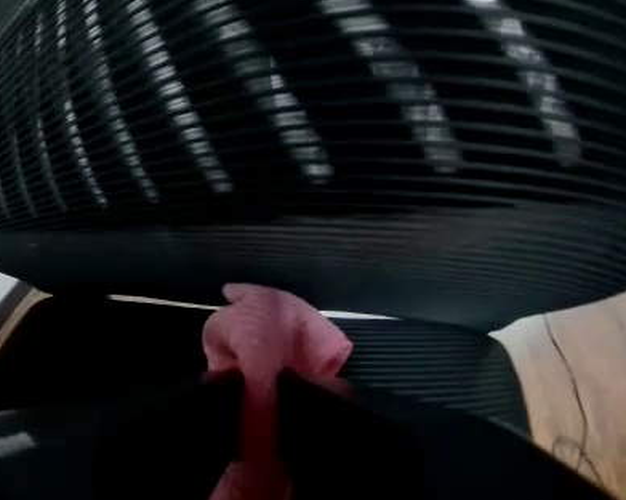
> What depth does the camera see point (88,196) at?
7.8 cm
> How far are point (223,244) and point (80,273) from each other?
14.2 cm
> Of point (80,273) and point (223,244), which lies nearer to the camera?
Point (223,244)
> From where the camera sits, does point (116,236) lie nearer than point (69,151)? Reply YES or NO.
NO
> What's the camera's distance to point (322,362)?
11.7 cm
> How much is the distance from point (88,196) to point (69,151)?
2.2 cm
> What's the z-distance of point (256,237) from the camera?
8.9 cm
